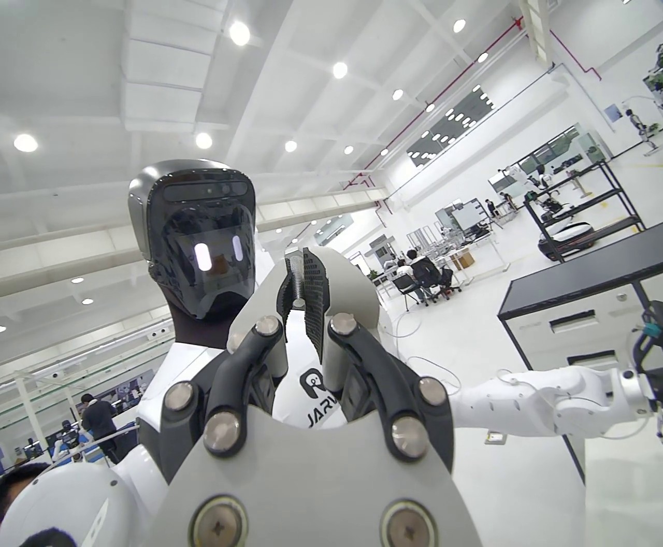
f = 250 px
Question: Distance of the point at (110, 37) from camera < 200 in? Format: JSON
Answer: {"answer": true}

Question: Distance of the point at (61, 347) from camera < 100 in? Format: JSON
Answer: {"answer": false}

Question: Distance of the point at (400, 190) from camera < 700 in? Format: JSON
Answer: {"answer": true}

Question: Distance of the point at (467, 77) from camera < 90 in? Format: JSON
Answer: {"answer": false}

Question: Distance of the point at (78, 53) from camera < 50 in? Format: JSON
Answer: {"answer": false}

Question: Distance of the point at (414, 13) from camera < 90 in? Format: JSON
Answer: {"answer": false}

